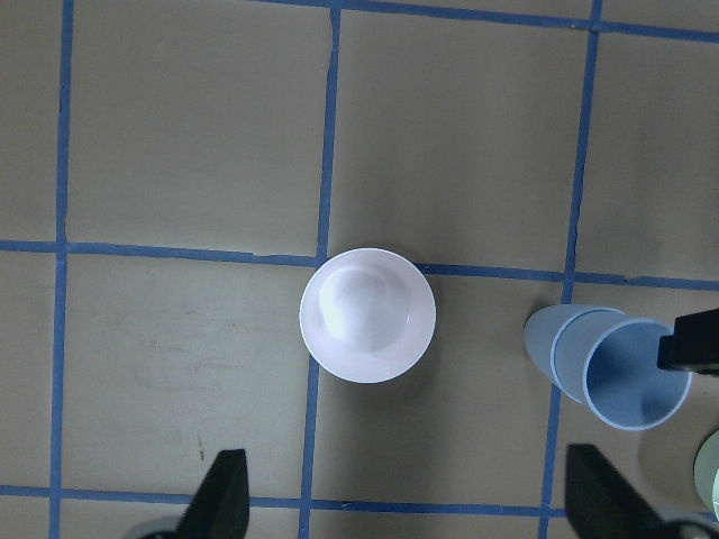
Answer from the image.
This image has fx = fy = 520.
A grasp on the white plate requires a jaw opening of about 0.12 m.
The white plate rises 0.04 m from the table.
